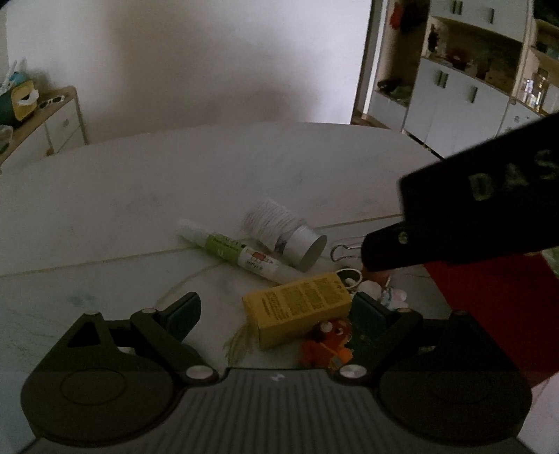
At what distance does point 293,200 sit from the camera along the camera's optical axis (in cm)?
30.8

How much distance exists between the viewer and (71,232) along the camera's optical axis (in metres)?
0.239

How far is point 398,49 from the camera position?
214.5cm

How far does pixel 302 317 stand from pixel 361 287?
0.223 feet

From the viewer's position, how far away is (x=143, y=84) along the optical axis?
2.709ft

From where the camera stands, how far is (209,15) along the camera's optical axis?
71.3 centimetres

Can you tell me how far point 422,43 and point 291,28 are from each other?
1793 mm

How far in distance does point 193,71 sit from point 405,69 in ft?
8.102

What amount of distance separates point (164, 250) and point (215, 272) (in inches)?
2.33

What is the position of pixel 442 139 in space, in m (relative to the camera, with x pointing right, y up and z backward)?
(1.426, 0.800, -1.823)

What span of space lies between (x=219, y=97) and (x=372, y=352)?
1123mm

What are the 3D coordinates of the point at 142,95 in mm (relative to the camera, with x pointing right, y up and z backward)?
(-548, 557, -856)

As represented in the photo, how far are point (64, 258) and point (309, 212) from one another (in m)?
0.283

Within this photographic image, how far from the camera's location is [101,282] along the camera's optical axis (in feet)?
0.661

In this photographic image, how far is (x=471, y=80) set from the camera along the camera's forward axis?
1.340m

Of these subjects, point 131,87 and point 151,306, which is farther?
point 131,87

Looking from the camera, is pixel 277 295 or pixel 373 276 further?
pixel 373 276

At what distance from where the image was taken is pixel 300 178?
345 millimetres

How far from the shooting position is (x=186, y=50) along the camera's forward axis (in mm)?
791

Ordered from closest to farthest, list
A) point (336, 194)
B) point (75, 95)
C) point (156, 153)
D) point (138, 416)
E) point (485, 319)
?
point (138, 416) < point (485, 319) < point (336, 194) < point (156, 153) < point (75, 95)

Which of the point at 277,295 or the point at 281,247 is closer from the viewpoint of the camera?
the point at 277,295

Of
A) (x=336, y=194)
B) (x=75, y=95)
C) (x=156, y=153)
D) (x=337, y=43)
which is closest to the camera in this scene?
(x=336, y=194)

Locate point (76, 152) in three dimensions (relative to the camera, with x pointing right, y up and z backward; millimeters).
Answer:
(-387, 155, -377)
